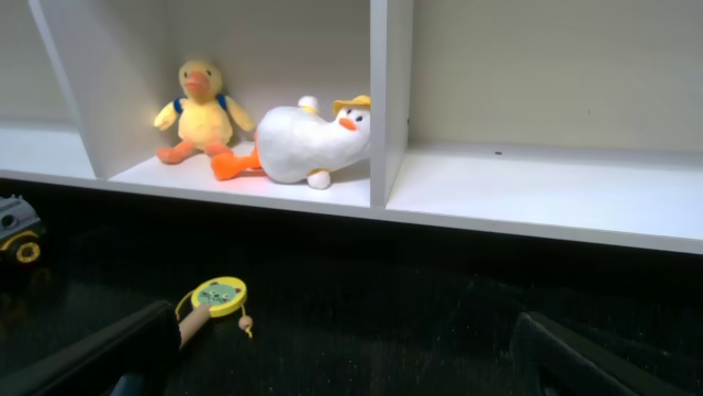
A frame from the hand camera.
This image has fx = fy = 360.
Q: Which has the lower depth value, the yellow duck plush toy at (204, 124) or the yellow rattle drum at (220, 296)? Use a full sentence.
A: Of the two, the yellow duck plush toy at (204, 124) and the yellow rattle drum at (220, 296), the one nearest the camera is the yellow rattle drum.
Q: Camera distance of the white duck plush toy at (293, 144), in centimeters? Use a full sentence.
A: The camera sees the white duck plush toy at (293, 144) at a depth of 34.1 cm.
